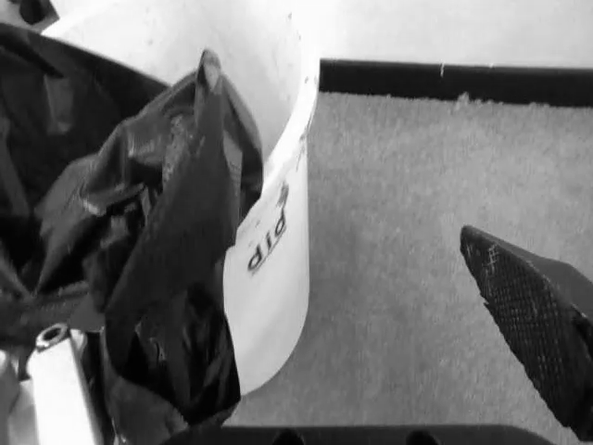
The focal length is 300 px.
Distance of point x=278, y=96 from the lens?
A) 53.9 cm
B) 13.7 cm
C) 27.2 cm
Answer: C
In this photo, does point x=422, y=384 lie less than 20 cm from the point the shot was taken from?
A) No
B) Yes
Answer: A
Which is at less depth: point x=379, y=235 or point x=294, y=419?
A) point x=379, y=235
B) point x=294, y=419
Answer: B
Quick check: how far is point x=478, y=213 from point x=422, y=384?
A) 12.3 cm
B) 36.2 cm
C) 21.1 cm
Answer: C
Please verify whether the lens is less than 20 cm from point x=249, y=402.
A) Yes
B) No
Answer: B
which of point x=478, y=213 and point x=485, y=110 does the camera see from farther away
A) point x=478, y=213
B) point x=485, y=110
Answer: B
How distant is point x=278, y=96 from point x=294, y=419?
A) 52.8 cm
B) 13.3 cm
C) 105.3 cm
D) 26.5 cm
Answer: D
